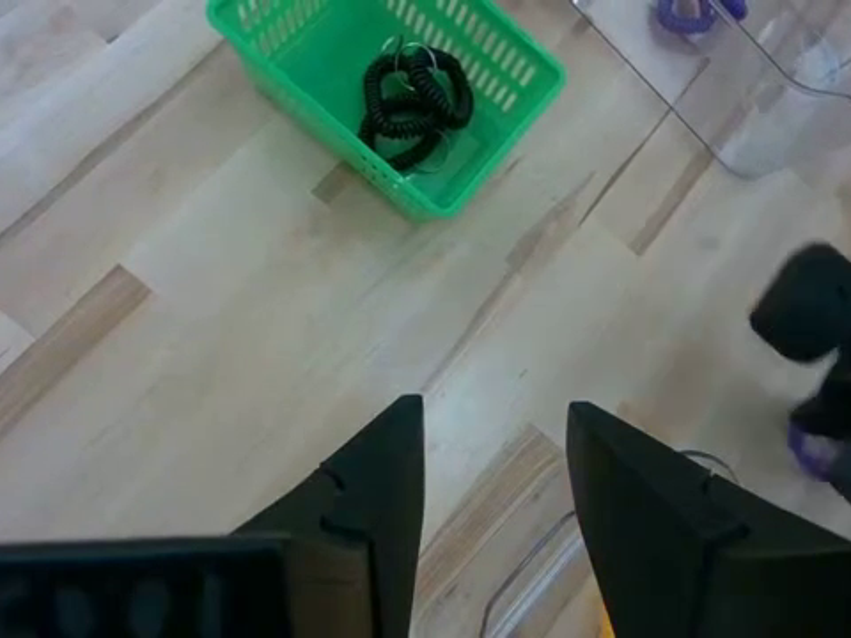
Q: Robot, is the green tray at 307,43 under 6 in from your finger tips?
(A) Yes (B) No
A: (B)
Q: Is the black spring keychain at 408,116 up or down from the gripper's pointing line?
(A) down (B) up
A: (B)
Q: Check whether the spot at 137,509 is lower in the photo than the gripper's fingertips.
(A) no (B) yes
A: (B)
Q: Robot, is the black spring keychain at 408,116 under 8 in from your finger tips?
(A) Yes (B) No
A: (B)
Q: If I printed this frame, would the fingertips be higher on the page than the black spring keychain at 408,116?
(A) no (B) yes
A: (A)
